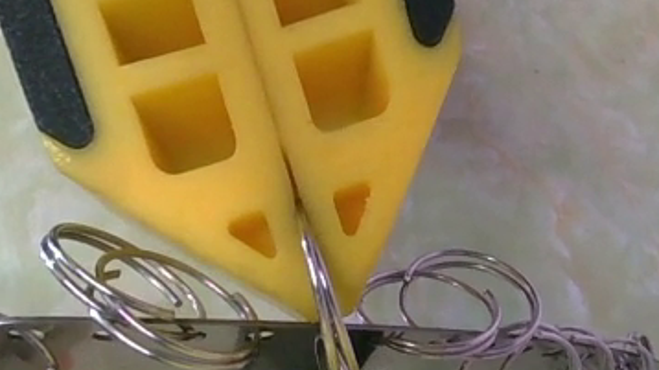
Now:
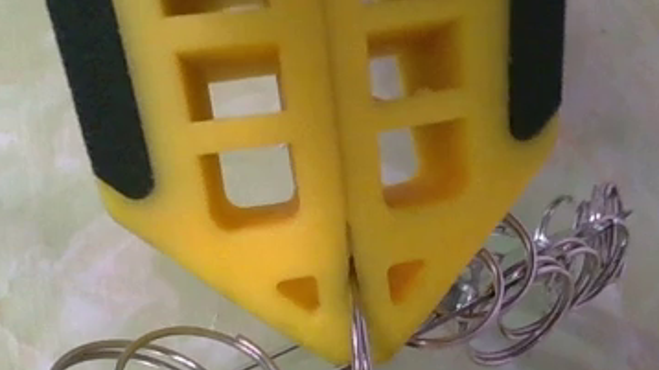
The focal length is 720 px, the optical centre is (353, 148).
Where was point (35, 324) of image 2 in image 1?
out of view
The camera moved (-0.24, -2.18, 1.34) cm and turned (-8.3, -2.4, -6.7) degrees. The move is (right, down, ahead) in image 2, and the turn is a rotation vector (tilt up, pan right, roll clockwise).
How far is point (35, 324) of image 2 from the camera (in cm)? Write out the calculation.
Match in image 1: out of view, so can't triangulate
Estimated depth ≈ 22.3 cm
